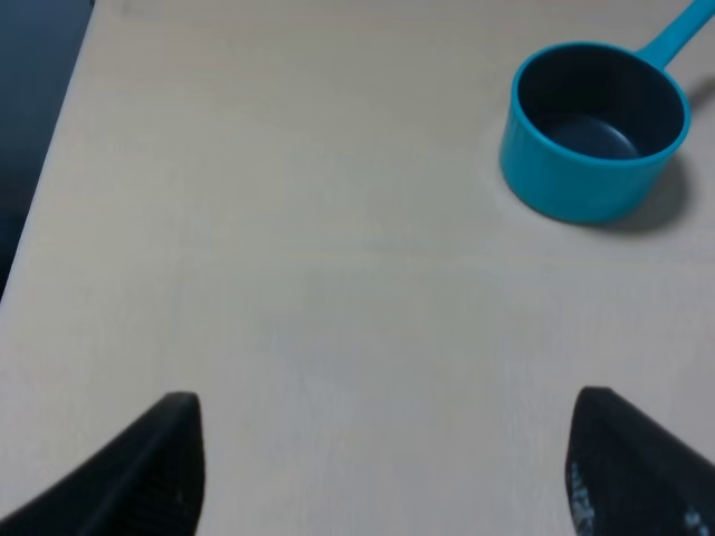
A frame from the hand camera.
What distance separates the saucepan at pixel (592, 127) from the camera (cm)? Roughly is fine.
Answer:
50
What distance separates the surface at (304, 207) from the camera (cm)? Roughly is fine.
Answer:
45
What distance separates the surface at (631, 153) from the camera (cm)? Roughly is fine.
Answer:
48
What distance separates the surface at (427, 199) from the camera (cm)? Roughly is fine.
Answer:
46
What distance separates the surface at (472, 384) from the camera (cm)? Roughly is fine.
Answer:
39
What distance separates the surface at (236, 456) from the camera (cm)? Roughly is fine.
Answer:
36
